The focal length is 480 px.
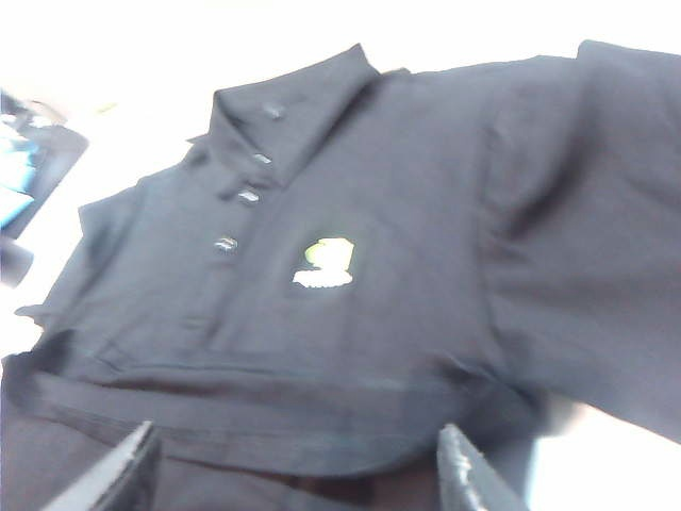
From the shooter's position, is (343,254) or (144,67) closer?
(343,254)

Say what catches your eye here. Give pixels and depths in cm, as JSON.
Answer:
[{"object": "T-shirt", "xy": [277, 381], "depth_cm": 28.4}]

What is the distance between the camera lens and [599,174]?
24.0cm

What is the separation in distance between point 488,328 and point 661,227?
85mm

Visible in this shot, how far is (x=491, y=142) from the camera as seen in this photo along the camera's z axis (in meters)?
0.293

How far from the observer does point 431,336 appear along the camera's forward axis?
0.797 feet

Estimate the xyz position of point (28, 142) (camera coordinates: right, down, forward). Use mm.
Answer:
(-556, -195, 848)

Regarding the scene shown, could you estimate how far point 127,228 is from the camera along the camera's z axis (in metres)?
0.540

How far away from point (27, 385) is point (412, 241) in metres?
0.393

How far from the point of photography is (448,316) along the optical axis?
0.244 m

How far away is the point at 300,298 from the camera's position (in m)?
0.312

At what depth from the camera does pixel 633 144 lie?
23.8 cm

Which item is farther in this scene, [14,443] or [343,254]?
[14,443]

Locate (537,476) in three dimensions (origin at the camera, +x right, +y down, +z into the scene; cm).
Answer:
(7.4, 8.6, 18.8)

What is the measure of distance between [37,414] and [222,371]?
9.06 inches

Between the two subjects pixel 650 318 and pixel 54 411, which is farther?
pixel 54 411

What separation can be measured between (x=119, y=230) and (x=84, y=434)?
0.804ft

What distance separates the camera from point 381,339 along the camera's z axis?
260 mm
